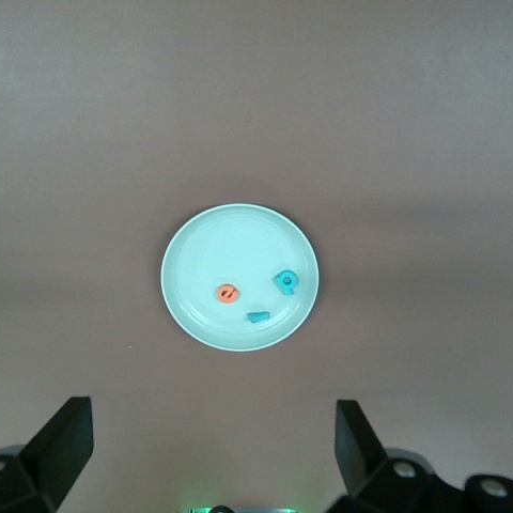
Hey, is the mint-green plate @ 238,245 within 230 mm of your fingertips right now?
no
